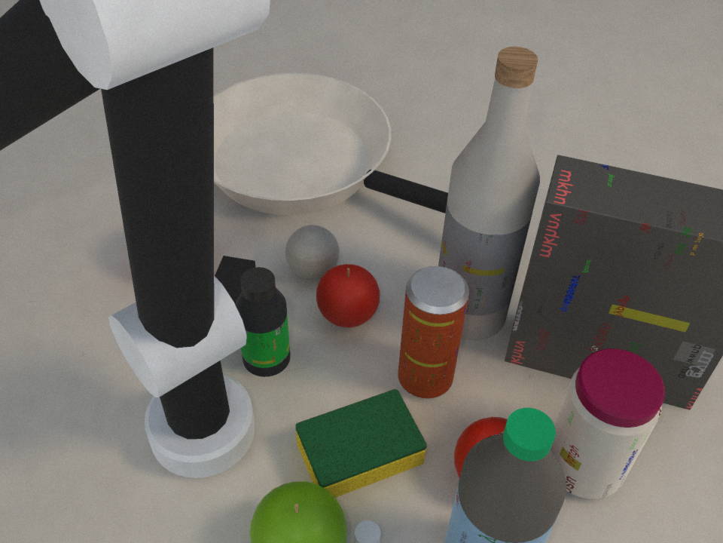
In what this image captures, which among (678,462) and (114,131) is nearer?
(114,131)

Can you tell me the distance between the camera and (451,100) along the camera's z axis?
3.495 ft

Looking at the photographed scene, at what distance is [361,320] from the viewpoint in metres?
0.779

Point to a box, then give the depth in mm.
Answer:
[624, 276], 653 mm

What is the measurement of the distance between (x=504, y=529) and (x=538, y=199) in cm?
50.6

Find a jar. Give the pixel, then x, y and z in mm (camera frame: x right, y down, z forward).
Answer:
(606, 421), at (184, 112, 599)

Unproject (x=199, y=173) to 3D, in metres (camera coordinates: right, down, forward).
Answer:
(-0.086, -0.052, 0.427)

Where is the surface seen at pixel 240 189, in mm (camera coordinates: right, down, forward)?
(-142, -96, 933)

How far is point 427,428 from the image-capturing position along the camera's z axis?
729 millimetres

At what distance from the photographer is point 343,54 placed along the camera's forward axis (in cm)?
113.3

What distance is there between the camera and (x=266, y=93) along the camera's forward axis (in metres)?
1.022

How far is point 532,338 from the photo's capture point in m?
0.742

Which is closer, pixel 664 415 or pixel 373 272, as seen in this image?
pixel 664 415

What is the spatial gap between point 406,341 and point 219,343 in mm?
181

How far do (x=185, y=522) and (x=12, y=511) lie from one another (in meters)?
0.146

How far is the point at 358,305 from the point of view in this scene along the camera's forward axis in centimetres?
76.6

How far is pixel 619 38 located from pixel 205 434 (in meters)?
0.865

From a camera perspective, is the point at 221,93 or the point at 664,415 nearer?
the point at 664,415

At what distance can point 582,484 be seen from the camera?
0.665 meters
